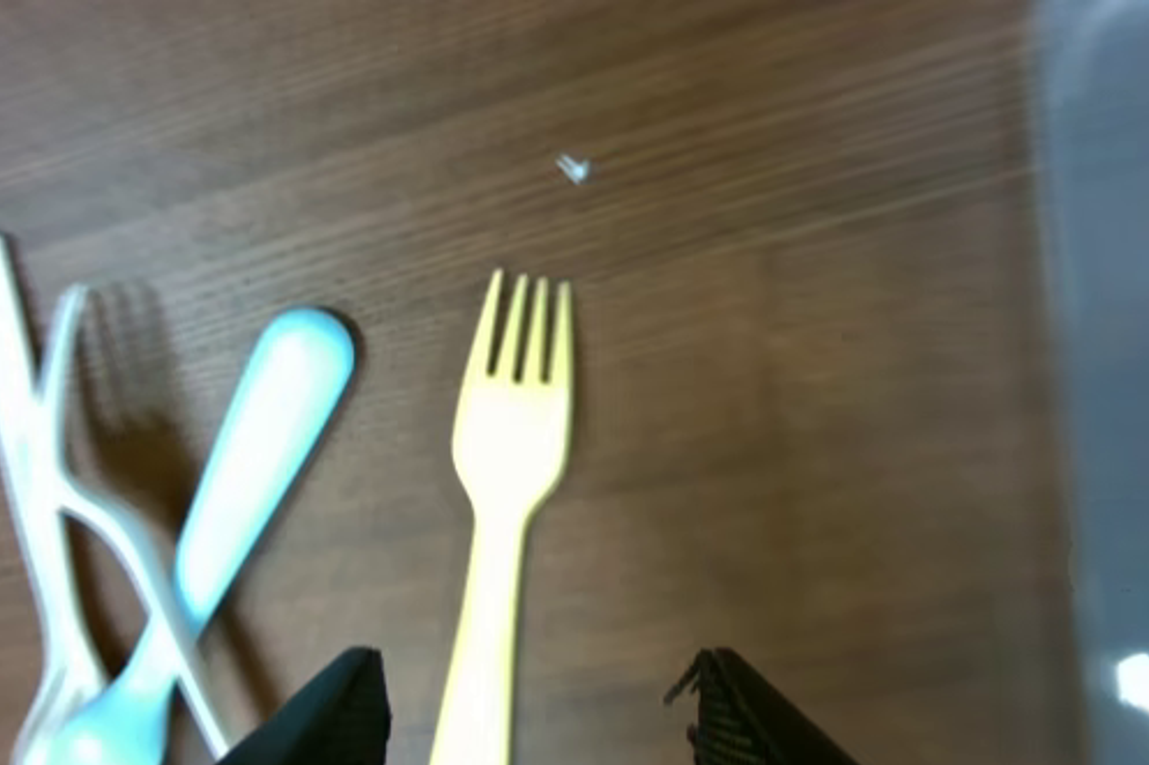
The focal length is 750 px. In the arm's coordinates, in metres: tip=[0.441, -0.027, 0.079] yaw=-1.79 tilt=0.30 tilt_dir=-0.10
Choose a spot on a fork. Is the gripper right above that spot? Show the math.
Fork: at (512, 424)
Going straight down, the gripper lands at: (558, 494)
Offset right in the image ≈ -0.011 m
Offset up in the image ≈ 0.019 m
Image right, in the arm's axes = (cos(yaw), sin(yaw)) = (cos(-1.79), sin(-1.79)) = (-0.217, -0.976)
Image up, in the arm's axes = (-sin(yaw), cos(yaw)) = (0.976, -0.217)
Move = offset right * image right + offset up * image up = -0.011 * (-0.217, -0.976) + 0.019 * (0.976, -0.217) = (0.021, 0.007) m
Goal = tip + move = (0.441, -0.027) + (0.021, 0.007) = (0.462, -0.020) m
Distance to move = sqrt(0.021^2 + 0.007^2) = 0.022 m
Lined up (within 0.02 m)? 0.022 >= 0.02, so no
